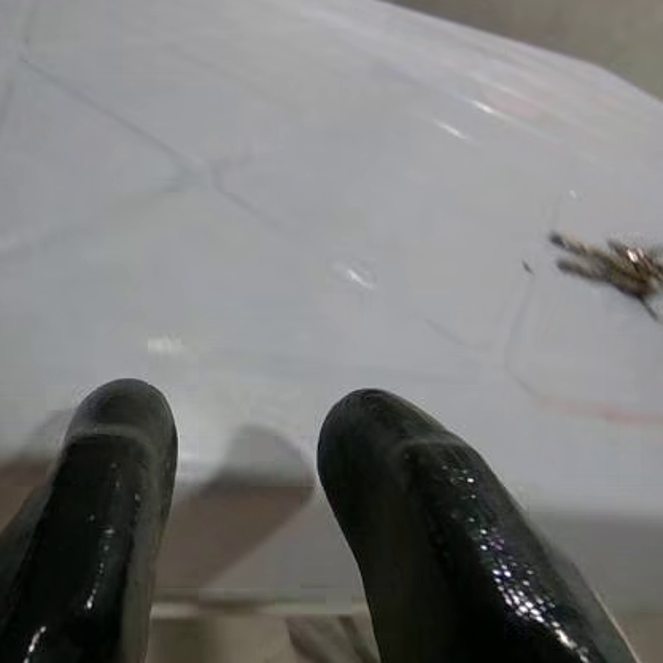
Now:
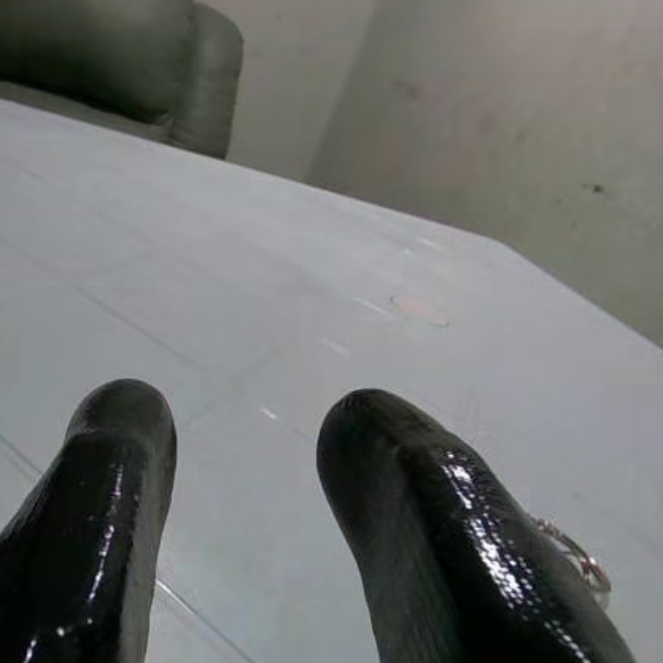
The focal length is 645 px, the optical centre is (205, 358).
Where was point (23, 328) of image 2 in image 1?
[131, 64]
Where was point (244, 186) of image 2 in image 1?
out of view
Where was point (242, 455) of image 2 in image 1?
[348, 167]
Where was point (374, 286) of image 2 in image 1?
[467, 80]
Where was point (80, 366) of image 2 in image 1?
[189, 93]
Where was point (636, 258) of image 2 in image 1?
out of view
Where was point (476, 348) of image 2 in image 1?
[575, 134]
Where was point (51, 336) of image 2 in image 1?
[158, 72]
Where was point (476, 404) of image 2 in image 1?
[576, 169]
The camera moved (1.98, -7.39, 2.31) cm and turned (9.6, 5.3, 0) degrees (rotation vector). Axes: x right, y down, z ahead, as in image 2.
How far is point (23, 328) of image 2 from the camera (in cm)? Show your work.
Same point in image 1: (131, 64)
Lens distortion: small
Corrected for the turn = (131, 64) rotated by (-9.6, -5.3, 0) degrees = (76, 183)
Disparity in y = 183 - 328 = -145 px
Pixels from centre = 183 - 358 = -175 px
Depth = (focal length * move down - pixels from centre * move ahead) / disparity = (645 * (-7.39) - (-175) * 2.31) / (-145) = (-4766.55 - (-404.25)) / (-145) = -4362.3 / (-145) = 30.1 cm
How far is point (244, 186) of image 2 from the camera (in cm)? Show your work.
Same point in image 1: out of view, so can't triangulate
Depth by eye ≈ 72.7 cm
